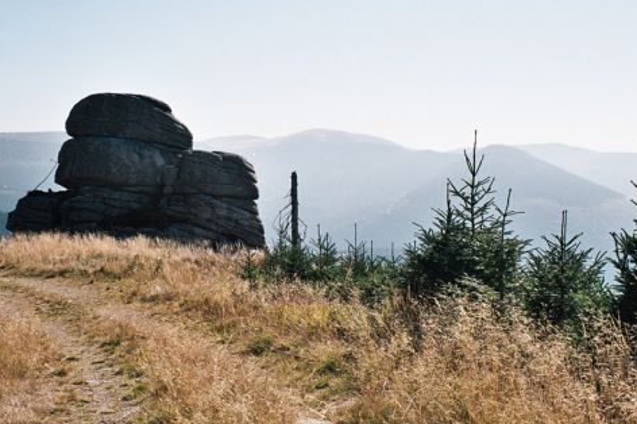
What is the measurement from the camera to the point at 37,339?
11.2m

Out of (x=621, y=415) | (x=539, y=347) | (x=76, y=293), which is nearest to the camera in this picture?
(x=621, y=415)

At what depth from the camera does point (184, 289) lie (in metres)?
16.2

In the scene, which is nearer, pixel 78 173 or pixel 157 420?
pixel 157 420

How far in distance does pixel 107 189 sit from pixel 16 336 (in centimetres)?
2576

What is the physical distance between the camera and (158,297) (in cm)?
1632

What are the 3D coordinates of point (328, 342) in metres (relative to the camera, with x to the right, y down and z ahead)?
(0.18, 2.35, 10.56)

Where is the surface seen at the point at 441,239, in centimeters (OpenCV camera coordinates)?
(266, 60, 1263)

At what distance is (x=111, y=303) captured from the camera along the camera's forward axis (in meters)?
16.2

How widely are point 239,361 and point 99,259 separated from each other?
14314 mm

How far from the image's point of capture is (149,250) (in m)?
25.1

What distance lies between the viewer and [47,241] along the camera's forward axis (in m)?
25.7

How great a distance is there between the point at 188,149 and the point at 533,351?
3510 cm

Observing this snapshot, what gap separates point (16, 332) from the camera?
1144 cm

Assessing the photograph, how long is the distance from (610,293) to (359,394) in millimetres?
4882

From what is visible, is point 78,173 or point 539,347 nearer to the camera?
point 539,347

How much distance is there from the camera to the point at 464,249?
1237cm

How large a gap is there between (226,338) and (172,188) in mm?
26361

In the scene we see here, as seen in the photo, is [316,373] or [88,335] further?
[88,335]

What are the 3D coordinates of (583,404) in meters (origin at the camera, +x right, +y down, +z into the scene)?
(2.62, 1.90, 5.86)

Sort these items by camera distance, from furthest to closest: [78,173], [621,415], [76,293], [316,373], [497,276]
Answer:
[78,173], [76,293], [497,276], [316,373], [621,415]

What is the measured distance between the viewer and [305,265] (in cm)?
1841

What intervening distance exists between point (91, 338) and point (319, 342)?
5061mm
